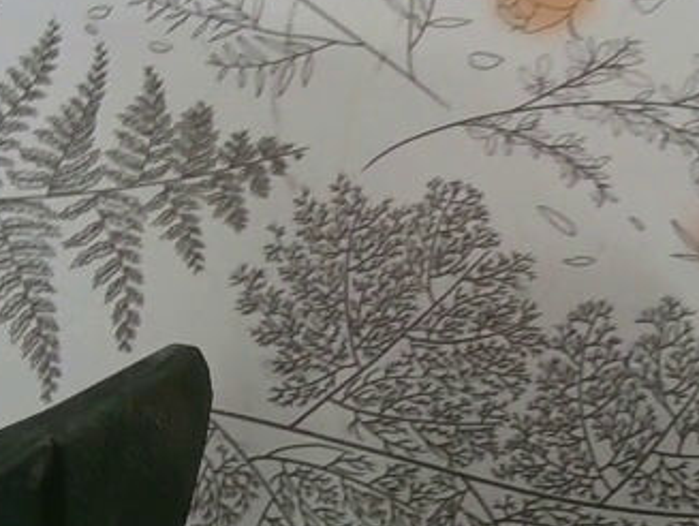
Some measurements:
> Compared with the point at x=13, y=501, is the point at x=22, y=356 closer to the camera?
no
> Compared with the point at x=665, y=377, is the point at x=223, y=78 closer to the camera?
no
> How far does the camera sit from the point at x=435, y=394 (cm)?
Close to 16.6 cm.
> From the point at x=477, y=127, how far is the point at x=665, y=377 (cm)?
About 6.5 cm apart.
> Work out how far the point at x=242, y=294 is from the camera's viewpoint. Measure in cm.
It's roughly 17.6 cm from the lens.
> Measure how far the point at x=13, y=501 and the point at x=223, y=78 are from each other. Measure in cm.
11.7 cm or so.
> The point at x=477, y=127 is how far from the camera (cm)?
That's 17.7 cm.
